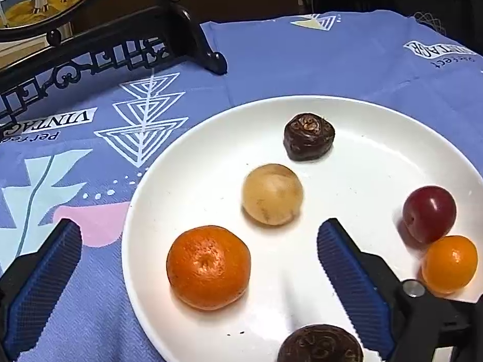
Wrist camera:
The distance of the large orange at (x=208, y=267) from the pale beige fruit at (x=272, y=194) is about 6.8 cm.
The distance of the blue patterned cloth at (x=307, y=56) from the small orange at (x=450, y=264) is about 35.3 cm.
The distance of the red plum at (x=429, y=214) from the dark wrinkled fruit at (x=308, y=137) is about 11.6 cm.
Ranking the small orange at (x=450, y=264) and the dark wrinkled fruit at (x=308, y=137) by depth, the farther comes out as the dark wrinkled fruit.
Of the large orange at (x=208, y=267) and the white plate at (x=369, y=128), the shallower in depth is the large orange.
